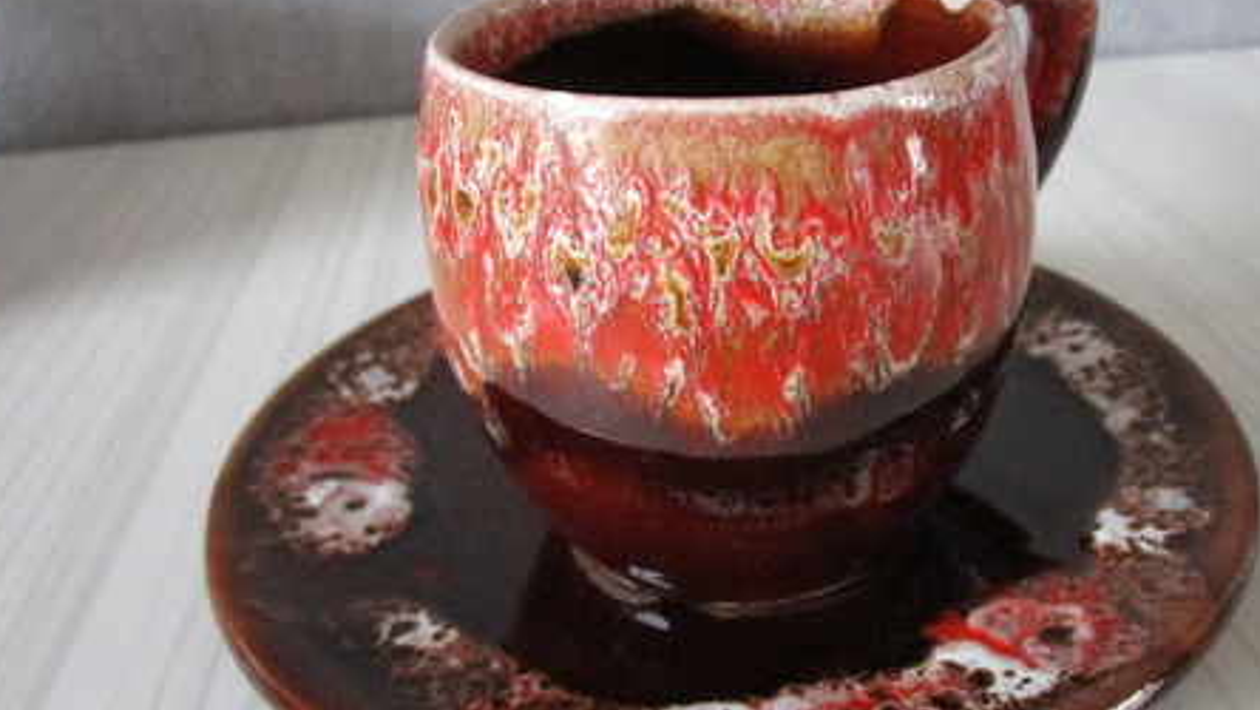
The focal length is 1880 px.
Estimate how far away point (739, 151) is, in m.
0.20
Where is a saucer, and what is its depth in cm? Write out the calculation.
Pixel: (702, 697)
Edge pixels: (225, 629), (1247, 569)
Apparent span = √((1247 - 225)² + (629 - 569)²) = 1024 px
Physical span ≈ 12.2 cm
Depth = focal length · physical span / apparent span = 1880 · 12.2 / 1024 = 22.4 cm
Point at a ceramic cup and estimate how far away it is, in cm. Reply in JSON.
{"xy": [747, 248], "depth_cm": 20.7}
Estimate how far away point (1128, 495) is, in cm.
24.1
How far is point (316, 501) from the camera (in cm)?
24.8
